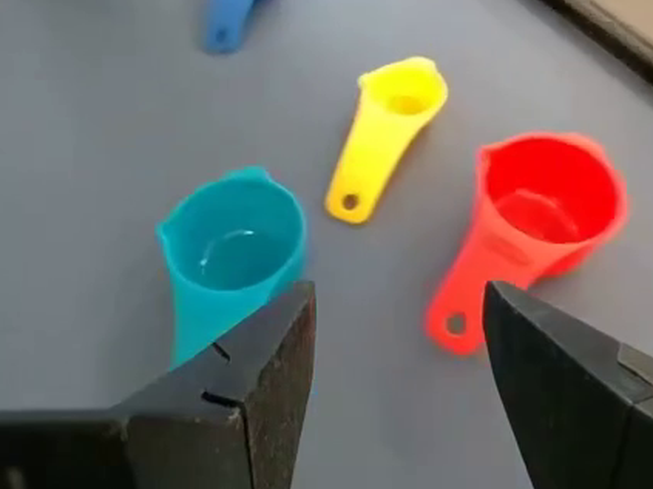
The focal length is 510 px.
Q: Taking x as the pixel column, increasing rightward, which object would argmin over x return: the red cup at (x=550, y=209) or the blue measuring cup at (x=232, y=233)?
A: The blue measuring cup
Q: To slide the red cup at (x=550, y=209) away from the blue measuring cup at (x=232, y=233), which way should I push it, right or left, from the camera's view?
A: Right
